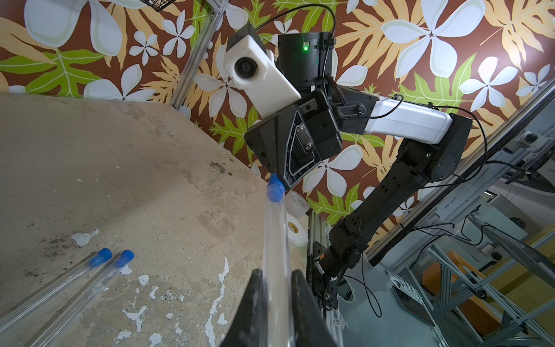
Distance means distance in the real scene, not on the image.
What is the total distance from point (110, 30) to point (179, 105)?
1.188 ft

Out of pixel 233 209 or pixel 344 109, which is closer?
pixel 344 109

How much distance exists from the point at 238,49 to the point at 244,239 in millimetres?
387

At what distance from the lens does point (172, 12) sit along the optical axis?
59.2cm

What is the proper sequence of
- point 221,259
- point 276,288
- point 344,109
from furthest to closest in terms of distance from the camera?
point 221,259 > point 344,109 > point 276,288

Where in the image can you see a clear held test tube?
(275,240)

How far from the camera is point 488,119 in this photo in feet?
2.089

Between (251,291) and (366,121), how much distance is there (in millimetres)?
297

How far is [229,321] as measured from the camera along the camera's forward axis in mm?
304

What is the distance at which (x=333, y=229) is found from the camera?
1.736 feet

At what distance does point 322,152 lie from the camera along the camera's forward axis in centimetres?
22.1

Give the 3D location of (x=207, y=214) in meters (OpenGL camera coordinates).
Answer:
(-0.159, -0.093, -0.447)

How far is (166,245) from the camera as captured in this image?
0.332 m

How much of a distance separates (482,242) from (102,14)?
1288 mm

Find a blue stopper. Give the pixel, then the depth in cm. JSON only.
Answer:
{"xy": [275, 193], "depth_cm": 13.9}

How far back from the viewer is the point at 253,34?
0.582ft

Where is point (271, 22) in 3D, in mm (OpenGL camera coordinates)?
(-18, 502, -700)

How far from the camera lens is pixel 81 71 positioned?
0.481 metres

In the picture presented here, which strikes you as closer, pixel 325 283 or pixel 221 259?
pixel 221 259
